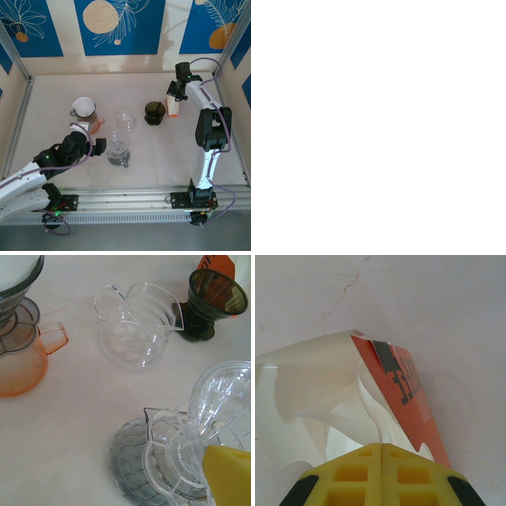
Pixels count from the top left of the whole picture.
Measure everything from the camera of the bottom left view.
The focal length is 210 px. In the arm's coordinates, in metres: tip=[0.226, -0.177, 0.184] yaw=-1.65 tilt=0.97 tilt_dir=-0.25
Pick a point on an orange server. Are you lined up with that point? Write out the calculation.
Orange server: at (2, 370)
Going straight down, the gripper lands at: (66, 479)
Error right in the image ≈ -0.096 m
Error up in the image ≈ 0.134 m
Image right, in the arm's axes = (cos(yaw), sin(yaw)) = (cos(-1.65), sin(-1.65)) = (-0.079, -0.997)
Image up, in the arm's axes = (-sin(yaw), cos(yaw)) = (0.997, -0.079)
Move = error right · image right + error up · image up = -0.096 · (-0.079, -0.997) + 0.134 · (0.997, -0.079) = (0.141, 0.085) m
Target = tip + move = (0.226, -0.177) + (0.141, 0.085) = (0.367, -0.092) m
Distance to move = √(0.141² + 0.085²) = 0.165 m
Lined up (within 0.02 m)? 0.165 ≥ 0.02, so no
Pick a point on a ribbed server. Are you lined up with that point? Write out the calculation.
Ribbed server: at (133, 464)
Going straight down, the gripper lands at: (66, 479)
Error right in the image ≈ 0.064 m
Error up in the image ≈ 0.011 m
Image right, in the arm's axes = (cos(yaw), sin(yaw)) = (cos(-1.65), sin(-1.65)) = (-0.079, -0.997)
Image up, in the arm's axes = (-sin(yaw), cos(yaw)) = (0.997, -0.079)
Move = error right · image right + error up · image up = 0.064 · (-0.079, -0.997) + 0.011 · (0.997, -0.079) = (0.006, -0.065) m
Target = tip + move = (0.226, -0.177) + (0.006, -0.065) = (0.232, -0.242) m
Distance to move = √(0.006² + (-0.065)²) = 0.065 m
Lined up (within 0.02 m)? 0.065 ≥ 0.02, so no
